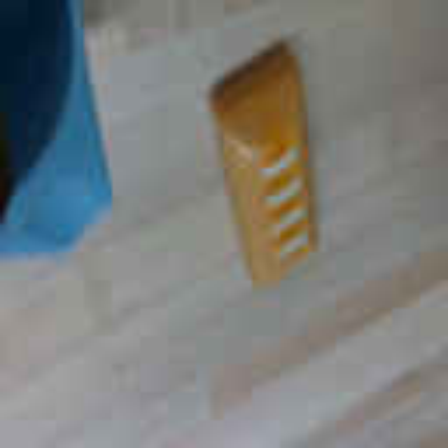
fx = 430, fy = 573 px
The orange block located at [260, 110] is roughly 44 millimetres across.
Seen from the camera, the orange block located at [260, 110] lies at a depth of 220 millimetres.
